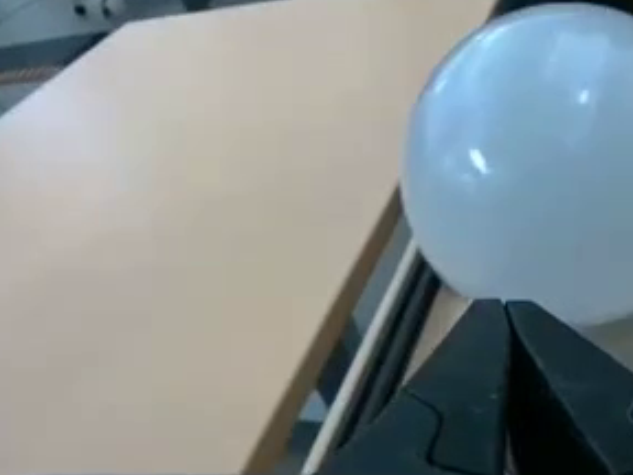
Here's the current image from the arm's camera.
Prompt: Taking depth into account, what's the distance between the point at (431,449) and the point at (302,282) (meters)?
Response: About 0.51 meters.

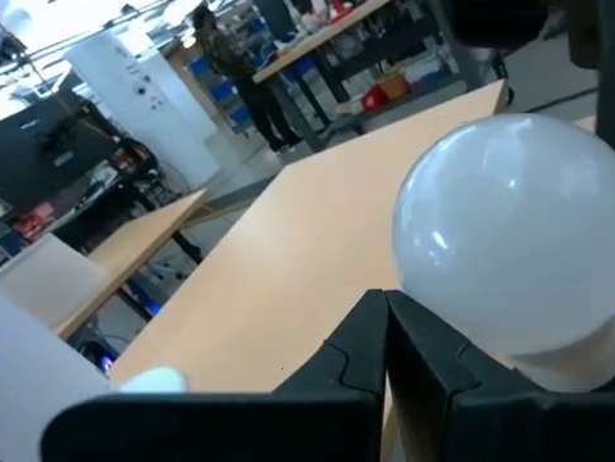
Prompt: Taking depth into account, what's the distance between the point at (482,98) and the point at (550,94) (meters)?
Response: About 1.82 meters.

